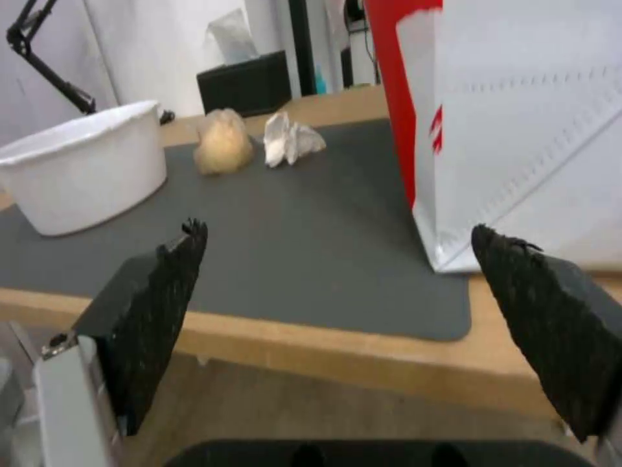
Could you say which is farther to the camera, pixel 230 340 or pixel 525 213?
pixel 230 340

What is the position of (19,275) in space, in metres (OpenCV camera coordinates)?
(-0.369, 0.039, 0.393)

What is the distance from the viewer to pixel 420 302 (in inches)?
8.56

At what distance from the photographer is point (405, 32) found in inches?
7.63

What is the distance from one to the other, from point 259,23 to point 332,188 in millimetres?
688

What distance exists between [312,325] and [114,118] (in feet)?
1.772

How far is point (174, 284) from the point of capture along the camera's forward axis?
9.9 cm

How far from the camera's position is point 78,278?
351 mm

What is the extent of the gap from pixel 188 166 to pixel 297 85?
519 mm

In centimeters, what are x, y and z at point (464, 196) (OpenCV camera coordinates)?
(10.1, -1.9, 20.6)

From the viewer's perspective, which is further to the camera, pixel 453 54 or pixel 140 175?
pixel 140 175

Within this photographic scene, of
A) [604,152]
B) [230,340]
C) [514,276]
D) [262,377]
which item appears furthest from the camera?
[262,377]

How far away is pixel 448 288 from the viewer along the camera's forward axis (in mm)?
221

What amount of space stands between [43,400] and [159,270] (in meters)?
0.036

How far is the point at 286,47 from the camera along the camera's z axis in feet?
3.354

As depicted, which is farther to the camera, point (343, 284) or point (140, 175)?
point (140, 175)

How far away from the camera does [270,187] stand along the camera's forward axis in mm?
421

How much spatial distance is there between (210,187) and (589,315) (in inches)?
17.81

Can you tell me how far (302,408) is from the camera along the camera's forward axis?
1067mm

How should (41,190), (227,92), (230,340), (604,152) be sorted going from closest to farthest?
(604,152) < (230,340) < (41,190) < (227,92)

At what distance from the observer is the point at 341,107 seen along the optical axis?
0.661 meters

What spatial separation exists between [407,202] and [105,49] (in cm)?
112.4

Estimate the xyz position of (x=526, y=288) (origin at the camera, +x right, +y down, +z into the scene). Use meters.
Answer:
(0.063, 0.012, 0.092)
